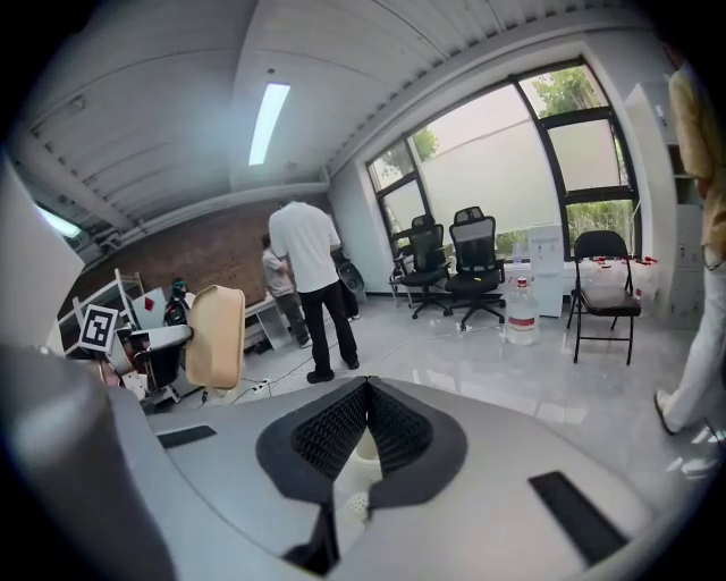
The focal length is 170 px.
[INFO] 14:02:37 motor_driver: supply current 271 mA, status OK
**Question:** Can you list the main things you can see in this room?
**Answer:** I can see several people, office chairs, a folding chair, a large clear bottle, big windows, ceiling lights, a black-and-white square marker and a gripper in front.

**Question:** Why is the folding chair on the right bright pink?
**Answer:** It isn't pink; it's black.

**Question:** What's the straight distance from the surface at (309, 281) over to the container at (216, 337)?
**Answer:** Around 1.05 meters, point to point.

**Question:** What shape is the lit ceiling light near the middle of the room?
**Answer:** It is a long, narrow rectangle.

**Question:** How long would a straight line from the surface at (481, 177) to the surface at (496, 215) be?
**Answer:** It comes to 0.48 meters.

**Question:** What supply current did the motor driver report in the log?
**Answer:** The motor driver reported a supply current of 271 mA.

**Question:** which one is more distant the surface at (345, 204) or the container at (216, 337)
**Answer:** I think the surface at (345, 204).

